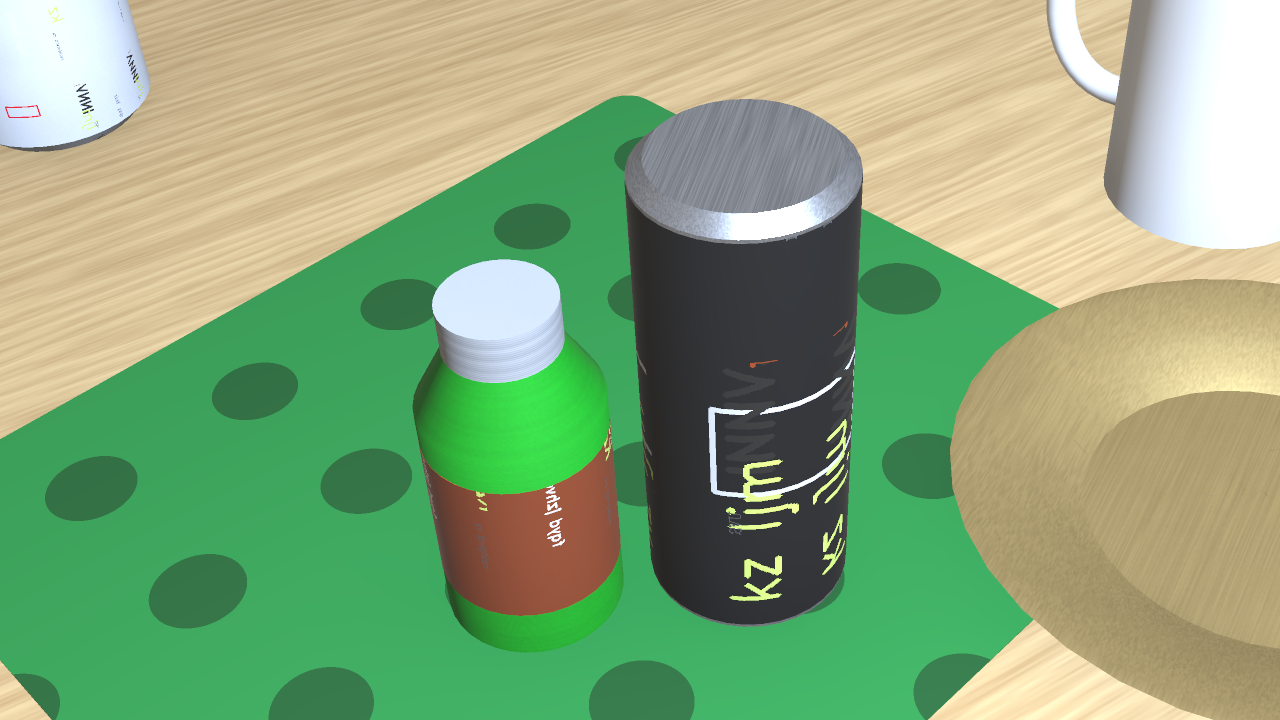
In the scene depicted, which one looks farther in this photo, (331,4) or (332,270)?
(331,4)

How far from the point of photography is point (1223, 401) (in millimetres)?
482

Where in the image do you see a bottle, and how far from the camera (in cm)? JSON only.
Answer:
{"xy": [518, 462], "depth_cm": 38.5}

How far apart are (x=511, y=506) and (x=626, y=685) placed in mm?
62

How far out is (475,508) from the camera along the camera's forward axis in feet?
1.301

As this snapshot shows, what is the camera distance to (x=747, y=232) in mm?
345

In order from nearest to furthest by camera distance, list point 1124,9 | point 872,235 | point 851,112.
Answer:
point 872,235, point 851,112, point 1124,9

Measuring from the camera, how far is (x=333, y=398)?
510 mm

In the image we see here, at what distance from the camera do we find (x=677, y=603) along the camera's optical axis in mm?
435

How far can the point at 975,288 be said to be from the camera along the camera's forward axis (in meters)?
0.534

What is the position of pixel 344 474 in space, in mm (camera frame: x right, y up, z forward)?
(-87, -34, 484)

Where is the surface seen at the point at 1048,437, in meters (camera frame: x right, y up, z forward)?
(0.116, -0.022, 0.467)

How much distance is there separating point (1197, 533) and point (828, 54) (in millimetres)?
277

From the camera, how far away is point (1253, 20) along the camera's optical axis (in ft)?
1.604

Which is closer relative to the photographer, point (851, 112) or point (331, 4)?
point (851, 112)

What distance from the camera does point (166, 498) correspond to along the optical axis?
48.0cm

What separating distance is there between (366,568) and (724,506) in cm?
11.4
